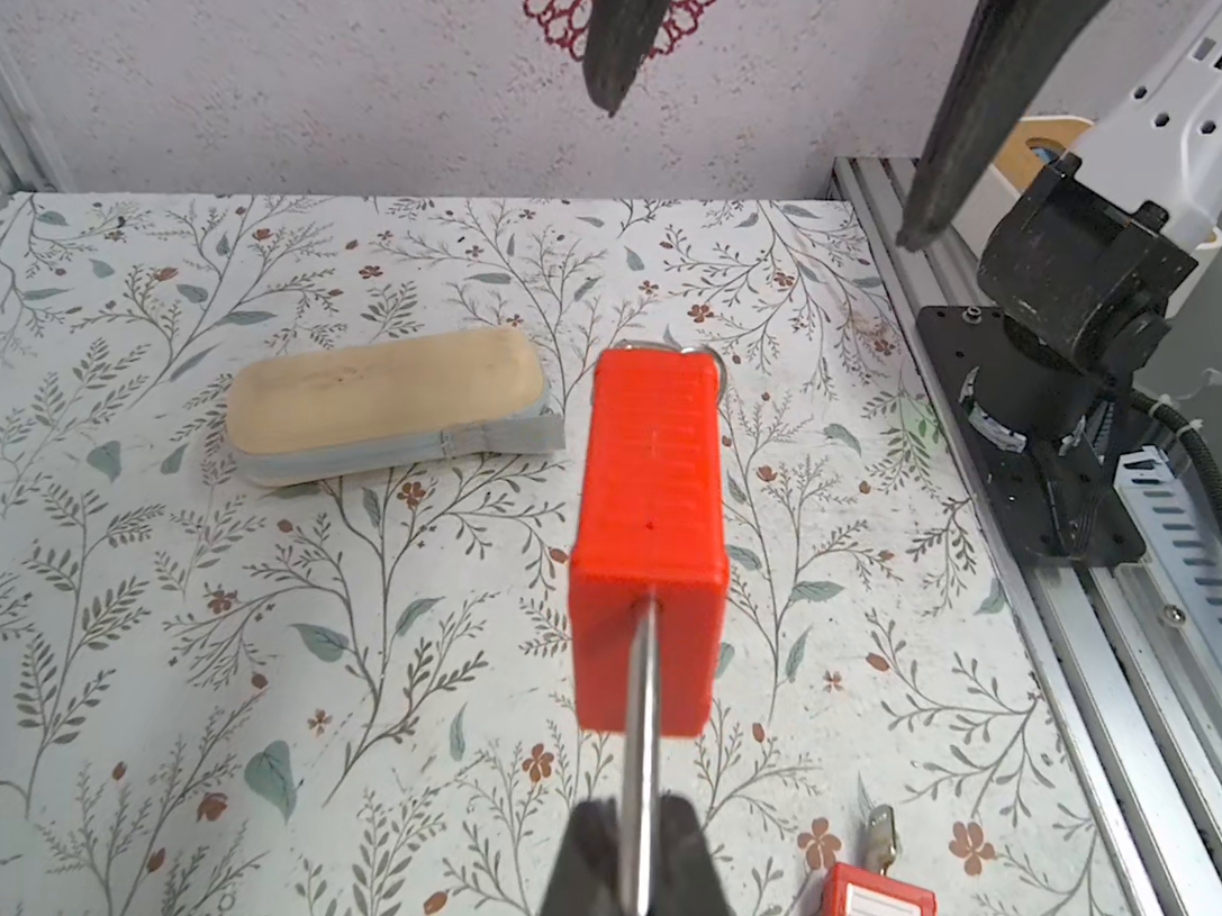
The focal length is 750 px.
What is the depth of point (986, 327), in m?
0.519
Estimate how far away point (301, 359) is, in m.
0.436
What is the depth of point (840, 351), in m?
0.519
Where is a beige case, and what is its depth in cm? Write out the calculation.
Position in the image: (391, 402)
Endpoints: (226, 426), (544, 386)
Size in the image = √((544 - 226)² + (426 - 386)²) = 321 px
Real size ≈ 17.1 cm
Distance = focal length × real size / size in the image = 750 × 17.1 / 321 = 40.0 cm
